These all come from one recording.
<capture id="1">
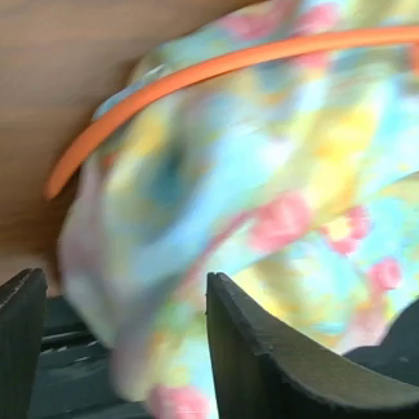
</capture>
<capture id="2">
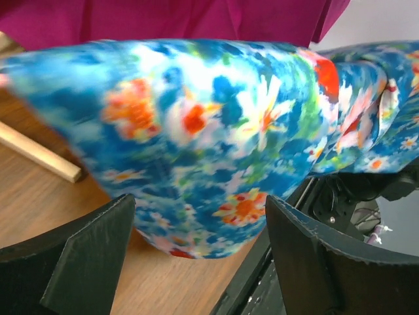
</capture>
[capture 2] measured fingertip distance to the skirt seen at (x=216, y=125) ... 51 mm
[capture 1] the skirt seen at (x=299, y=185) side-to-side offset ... 80 mm right
